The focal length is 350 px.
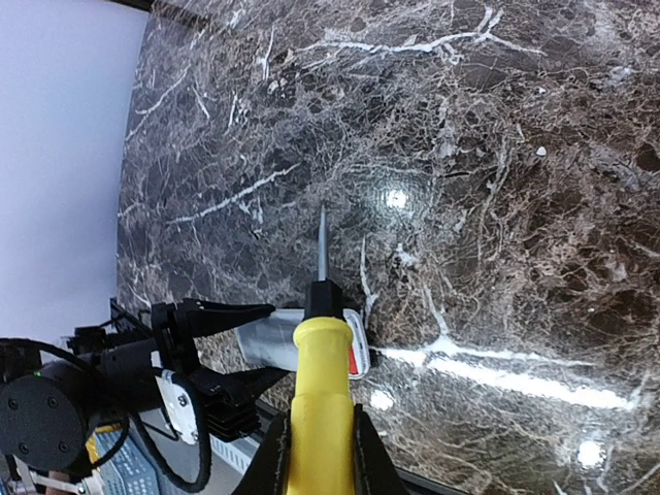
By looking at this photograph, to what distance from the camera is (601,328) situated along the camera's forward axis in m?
0.157

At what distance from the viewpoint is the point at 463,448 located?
21.0 cm

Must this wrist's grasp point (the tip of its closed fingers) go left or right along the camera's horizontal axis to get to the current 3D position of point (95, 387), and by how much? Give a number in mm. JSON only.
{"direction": "left", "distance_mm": 162}

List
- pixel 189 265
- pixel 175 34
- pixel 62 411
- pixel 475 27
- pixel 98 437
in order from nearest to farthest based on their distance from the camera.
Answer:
1. pixel 62 411
2. pixel 475 27
3. pixel 189 265
4. pixel 175 34
5. pixel 98 437

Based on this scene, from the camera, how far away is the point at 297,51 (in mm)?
315

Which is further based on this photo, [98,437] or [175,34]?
[98,437]

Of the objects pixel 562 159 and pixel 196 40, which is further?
pixel 196 40

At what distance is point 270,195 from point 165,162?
264 mm

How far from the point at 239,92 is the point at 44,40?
0.589 metres

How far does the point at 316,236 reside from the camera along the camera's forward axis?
0.979 ft

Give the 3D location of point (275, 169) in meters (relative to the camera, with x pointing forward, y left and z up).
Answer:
(0.332, 0.043, 0.076)

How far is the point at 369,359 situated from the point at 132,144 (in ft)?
2.017

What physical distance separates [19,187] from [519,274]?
81.7cm

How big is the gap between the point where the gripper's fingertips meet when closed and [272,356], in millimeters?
205

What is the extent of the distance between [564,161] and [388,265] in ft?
0.466

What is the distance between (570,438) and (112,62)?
97.0 centimetres

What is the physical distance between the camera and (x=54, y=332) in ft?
1.972

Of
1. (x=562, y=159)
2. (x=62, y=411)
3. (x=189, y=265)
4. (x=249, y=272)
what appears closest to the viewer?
(x=62, y=411)

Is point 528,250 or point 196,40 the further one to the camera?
point 196,40

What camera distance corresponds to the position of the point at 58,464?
133 millimetres

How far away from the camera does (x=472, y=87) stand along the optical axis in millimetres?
208

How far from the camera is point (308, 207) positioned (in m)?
0.304

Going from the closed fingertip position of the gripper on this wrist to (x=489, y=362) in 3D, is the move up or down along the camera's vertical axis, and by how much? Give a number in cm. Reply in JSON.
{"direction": "down", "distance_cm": 2.2}

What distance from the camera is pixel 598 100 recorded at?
0.153 meters

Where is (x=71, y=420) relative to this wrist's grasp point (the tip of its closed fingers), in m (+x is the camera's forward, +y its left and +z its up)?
(0.051, 0.137, -0.042)

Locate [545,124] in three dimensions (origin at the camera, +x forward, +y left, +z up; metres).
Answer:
(0.178, -0.138, 0.076)

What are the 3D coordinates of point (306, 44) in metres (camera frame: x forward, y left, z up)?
(0.307, 0.013, 0.199)
